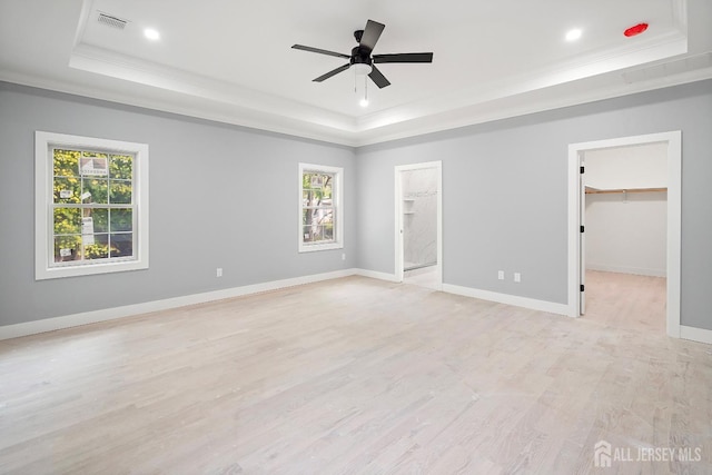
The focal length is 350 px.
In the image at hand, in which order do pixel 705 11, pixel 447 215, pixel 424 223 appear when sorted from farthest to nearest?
pixel 424 223, pixel 447 215, pixel 705 11

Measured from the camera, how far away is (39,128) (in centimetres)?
367

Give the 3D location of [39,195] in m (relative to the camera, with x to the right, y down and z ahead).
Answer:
(-3.33, -0.45, 3.68)

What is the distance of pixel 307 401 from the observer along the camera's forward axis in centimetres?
235

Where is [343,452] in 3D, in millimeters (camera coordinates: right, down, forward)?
(-68, 1135, 1847)

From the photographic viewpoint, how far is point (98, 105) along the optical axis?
4027mm

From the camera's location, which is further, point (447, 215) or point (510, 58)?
point (447, 215)

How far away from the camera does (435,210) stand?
320 inches

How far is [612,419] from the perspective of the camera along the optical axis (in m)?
2.12

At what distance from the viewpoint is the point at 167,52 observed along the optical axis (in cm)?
357

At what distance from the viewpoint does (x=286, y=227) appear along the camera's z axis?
5.89 metres

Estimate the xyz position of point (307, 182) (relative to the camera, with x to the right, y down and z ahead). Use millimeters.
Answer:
(-880, -991, 6352)

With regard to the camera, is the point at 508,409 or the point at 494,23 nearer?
the point at 508,409

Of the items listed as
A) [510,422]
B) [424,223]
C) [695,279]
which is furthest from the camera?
[424,223]

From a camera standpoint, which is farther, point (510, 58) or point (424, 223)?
point (424, 223)

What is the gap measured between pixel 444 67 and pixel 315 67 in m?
1.46

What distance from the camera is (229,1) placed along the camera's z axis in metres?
2.74

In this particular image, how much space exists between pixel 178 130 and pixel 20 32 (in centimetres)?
190

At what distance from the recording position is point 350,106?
210 inches

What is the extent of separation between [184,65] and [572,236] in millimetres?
4913

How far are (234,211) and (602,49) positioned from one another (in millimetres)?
4854

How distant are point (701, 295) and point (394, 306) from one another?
3181 millimetres

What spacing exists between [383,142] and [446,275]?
2.69m
